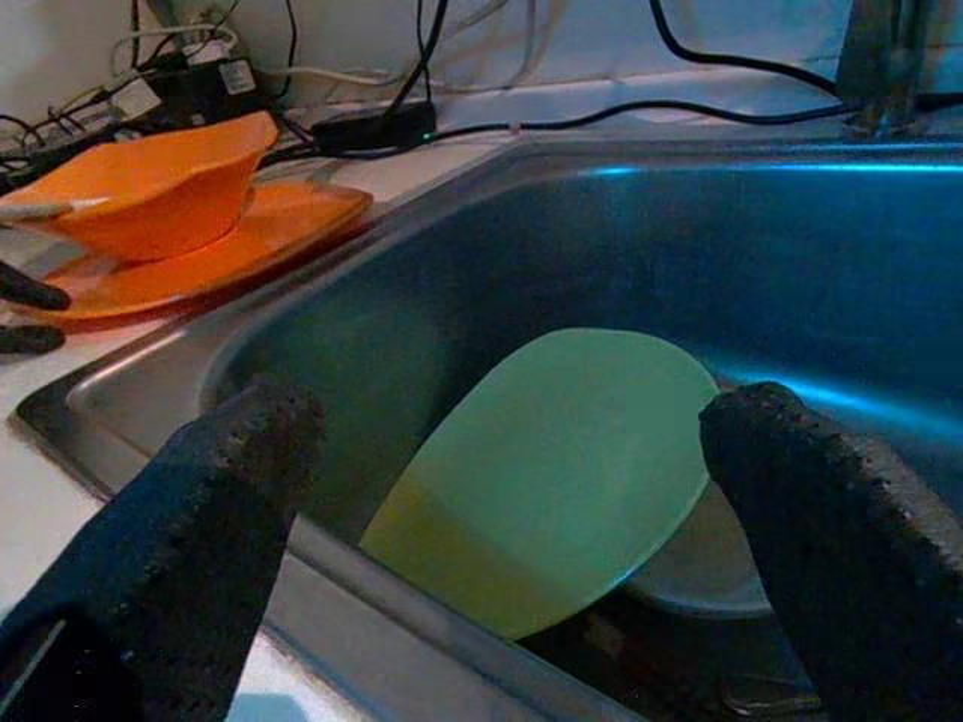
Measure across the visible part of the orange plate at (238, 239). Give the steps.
Actual size ≈ 21.8 cm
Opposite edges: (39, 318), (361, 191)
Apparent size = √((361 − 39)² + (318 − 191)²) = 346 px
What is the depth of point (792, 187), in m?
0.384
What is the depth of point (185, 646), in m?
0.063
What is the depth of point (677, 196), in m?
0.431
